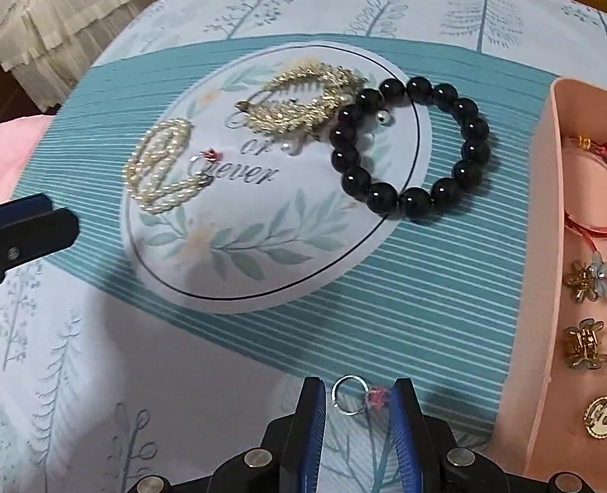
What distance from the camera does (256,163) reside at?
0.206 m

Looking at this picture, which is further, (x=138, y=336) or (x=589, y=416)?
(x=138, y=336)

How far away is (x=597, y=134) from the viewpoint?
0.140 m

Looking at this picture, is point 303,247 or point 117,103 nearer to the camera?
point 303,247

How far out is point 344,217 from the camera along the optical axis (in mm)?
175

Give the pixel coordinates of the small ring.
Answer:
[350,396]

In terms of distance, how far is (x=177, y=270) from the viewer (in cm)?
19.3

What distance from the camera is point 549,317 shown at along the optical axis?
91mm

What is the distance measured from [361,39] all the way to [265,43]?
8.0 centimetres

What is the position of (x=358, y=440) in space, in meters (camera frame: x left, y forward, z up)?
(-0.022, 0.132, -0.081)

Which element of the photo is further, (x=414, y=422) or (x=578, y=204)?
(x=578, y=204)

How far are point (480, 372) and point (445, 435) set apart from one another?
0.062 metres

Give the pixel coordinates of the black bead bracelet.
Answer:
[413,149]

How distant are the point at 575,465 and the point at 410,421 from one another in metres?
0.098

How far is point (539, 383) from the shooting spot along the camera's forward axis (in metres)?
0.083

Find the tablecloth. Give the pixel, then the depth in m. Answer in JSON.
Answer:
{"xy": [67, 370], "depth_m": 0.195}

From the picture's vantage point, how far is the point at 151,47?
331mm

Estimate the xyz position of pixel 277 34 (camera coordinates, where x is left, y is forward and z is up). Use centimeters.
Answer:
(2.8, 26.3, 18.1)

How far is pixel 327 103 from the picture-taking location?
19.5 cm

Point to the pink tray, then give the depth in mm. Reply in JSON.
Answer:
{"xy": [542, 267], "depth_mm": 112}

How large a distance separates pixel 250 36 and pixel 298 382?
0.279 metres
